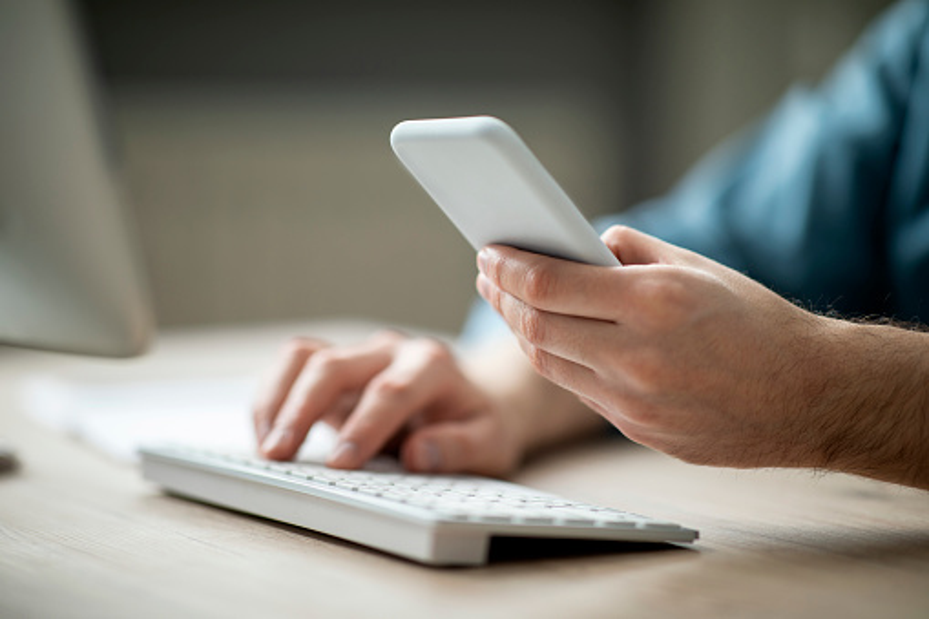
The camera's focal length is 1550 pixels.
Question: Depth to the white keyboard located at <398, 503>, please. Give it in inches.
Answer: The distance between the lens and the white keyboard located at <398, 503> is 22.4 in.

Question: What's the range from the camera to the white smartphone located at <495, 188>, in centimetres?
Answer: Seen from the camera, the white smartphone located at <495, 188> lies at a depth of 56.8 cm.

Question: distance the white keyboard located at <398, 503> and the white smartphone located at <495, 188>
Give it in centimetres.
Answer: The segment joining the white keyboard located at <398, 503> and the white smartphone located at <495, 188> has a length of 12.1 cm.

